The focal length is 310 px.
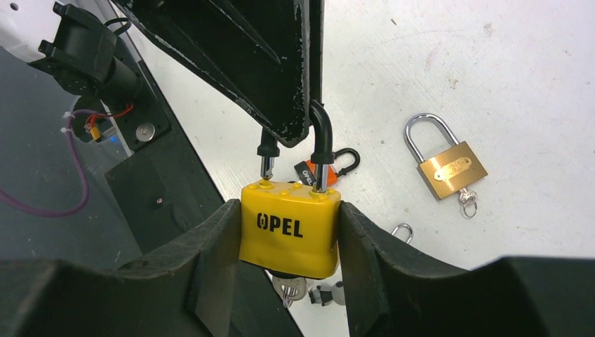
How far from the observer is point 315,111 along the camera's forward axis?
13.1cm

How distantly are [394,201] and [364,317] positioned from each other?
1.056 feet

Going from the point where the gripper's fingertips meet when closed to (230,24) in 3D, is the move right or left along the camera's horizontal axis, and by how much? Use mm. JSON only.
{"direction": "left", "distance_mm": 20}

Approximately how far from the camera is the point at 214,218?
114 millimetres

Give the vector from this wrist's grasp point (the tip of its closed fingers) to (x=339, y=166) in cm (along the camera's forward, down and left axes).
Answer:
(25.8, -2.0, -6.2)

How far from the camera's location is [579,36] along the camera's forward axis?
403 mm

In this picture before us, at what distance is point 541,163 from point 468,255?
149mm

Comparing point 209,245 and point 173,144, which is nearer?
point 209,245

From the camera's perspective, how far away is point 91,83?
1.223ft

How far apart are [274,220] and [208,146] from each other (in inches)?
13.24

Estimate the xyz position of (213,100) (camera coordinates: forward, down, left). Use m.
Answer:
(0.455, -0.102, 0.122)

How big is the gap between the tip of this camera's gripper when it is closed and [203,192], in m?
0.304

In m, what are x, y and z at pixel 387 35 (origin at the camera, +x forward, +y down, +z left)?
(0.440, -0.192, -0.134)

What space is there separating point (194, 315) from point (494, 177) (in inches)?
16.26

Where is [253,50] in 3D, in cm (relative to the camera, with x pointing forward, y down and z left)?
(11.3, -4.3, 1.5)

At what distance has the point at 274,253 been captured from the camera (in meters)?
0.131

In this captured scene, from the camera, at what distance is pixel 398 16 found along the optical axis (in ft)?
1.455

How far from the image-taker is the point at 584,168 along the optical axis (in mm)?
368

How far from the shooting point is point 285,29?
10.8 cm

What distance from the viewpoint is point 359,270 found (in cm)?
9.2

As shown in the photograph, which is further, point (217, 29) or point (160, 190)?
point (160, 190)

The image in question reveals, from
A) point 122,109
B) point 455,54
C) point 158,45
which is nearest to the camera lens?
point 158,45

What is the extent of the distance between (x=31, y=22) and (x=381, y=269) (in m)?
0.411

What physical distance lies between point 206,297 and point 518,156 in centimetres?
43.1

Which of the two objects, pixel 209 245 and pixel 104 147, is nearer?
pixel 209 245

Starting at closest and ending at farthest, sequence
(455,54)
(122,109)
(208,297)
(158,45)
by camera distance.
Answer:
(208,297) → (158,45) → (455,54) → (122,109)

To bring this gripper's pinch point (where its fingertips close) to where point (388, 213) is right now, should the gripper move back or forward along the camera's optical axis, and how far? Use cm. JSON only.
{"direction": "forward", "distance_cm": 23.8}
